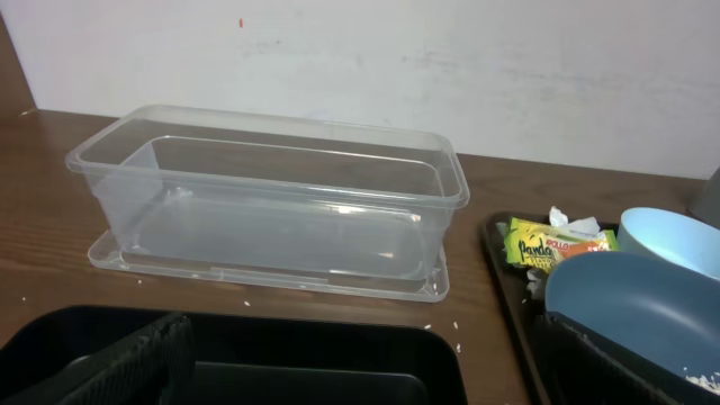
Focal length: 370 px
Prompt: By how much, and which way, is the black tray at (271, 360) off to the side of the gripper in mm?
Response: 63 left

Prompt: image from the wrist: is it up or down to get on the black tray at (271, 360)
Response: down

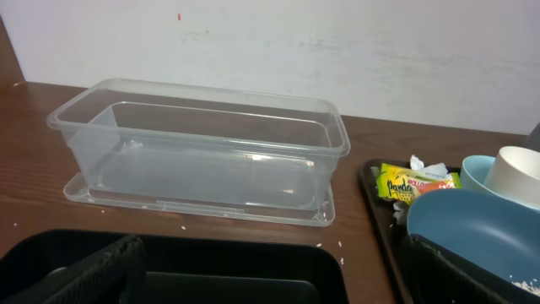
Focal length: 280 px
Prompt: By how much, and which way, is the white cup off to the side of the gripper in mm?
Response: 285 right

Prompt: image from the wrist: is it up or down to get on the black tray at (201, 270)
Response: down

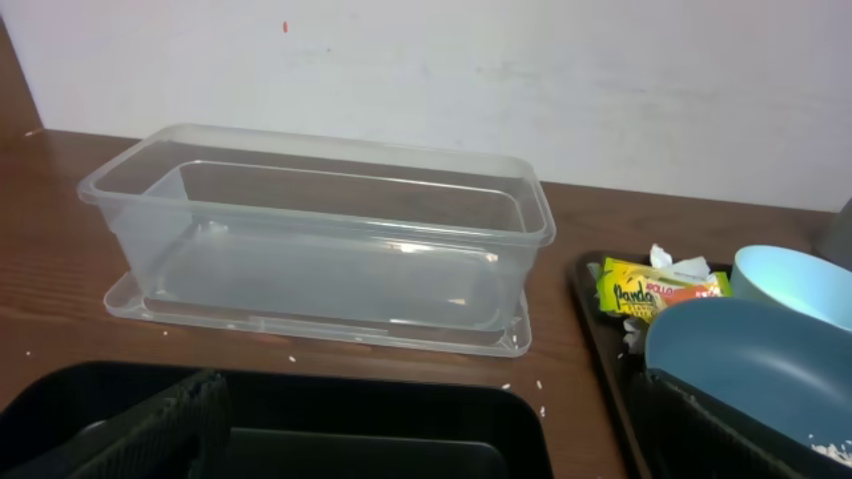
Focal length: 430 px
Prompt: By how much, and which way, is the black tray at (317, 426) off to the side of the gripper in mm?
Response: 65 left

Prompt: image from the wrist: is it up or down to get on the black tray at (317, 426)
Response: down

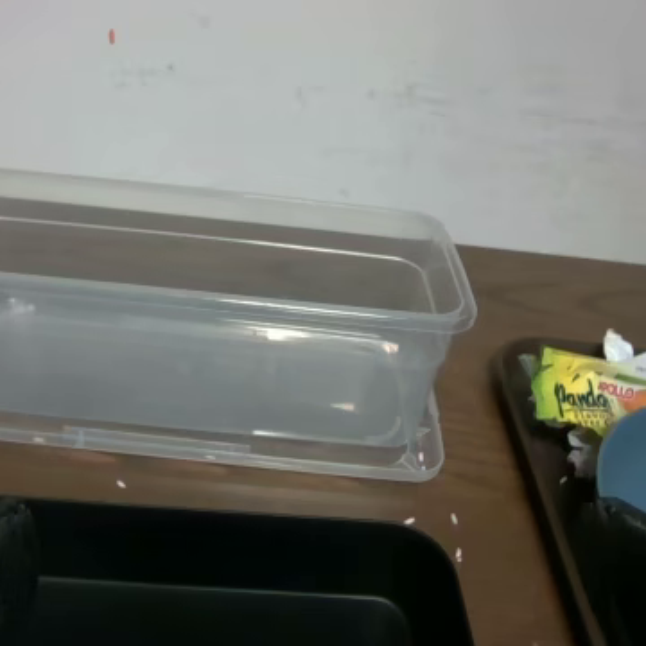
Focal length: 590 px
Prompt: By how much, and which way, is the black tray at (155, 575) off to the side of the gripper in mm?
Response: 65 left

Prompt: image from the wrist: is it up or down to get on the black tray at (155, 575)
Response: down

